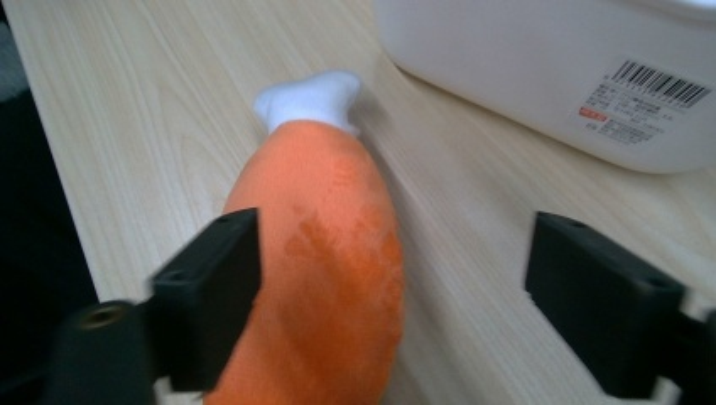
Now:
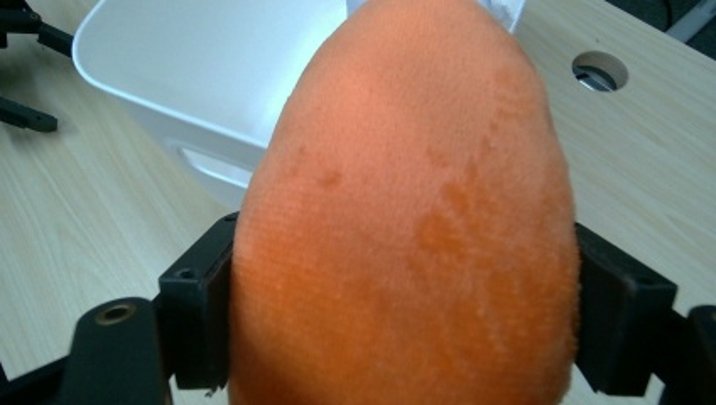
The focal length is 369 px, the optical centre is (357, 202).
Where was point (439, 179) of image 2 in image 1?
moved
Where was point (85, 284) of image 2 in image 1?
[191, 157]
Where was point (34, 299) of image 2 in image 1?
[126, 168]
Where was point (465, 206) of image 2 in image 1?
moved
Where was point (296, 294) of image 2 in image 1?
out of view
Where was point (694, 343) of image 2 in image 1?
on the gripper
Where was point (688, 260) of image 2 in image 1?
out of view
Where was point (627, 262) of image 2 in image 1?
on the gripper
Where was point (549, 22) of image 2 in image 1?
out of view
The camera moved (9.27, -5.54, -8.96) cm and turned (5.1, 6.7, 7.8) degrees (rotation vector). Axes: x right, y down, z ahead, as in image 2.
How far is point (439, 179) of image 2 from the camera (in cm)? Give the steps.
Match in image 1: it moved, so can't triangulate
Depth by eye ≈ 5.8 cm
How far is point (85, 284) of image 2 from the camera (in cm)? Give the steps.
Match in image 1: (191, 157)
Lens distortion: small
Corrected for the turn = (191, 157) rotated by (-5.1, -6.7, -7.8) degrees = (134, 215)
Shift in y = 215 - 284 = -69 px
Pixels from centre = 215 - 202 = 13 px
Depth = (focal length · move down - pixels from centre · move ahead) / shift = (369 · (-5.54) - 13 · (-8.96)) / (-69) = (-2044.26 - (-116.48)) / (-69) = -1927.78 / (-69) = 27.9 cm
